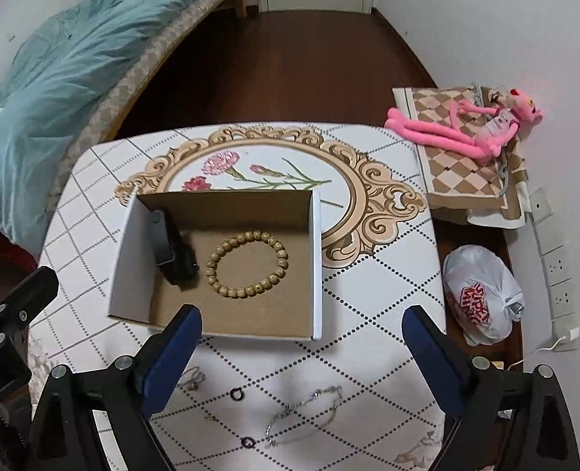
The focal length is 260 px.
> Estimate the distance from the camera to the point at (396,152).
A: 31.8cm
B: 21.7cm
A
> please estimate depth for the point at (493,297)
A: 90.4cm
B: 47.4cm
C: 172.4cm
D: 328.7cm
B
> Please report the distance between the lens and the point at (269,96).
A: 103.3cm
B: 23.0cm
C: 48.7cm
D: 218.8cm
A
